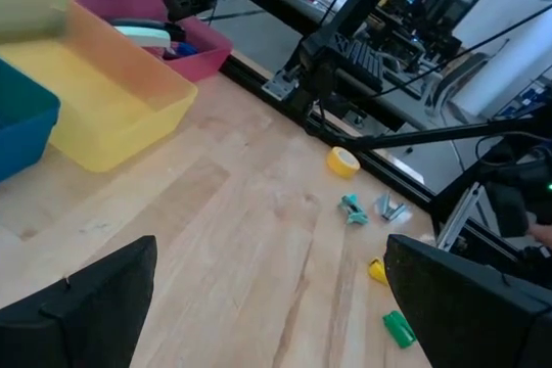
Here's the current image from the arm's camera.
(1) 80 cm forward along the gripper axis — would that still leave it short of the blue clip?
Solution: No.
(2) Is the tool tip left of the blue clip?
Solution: Yes.
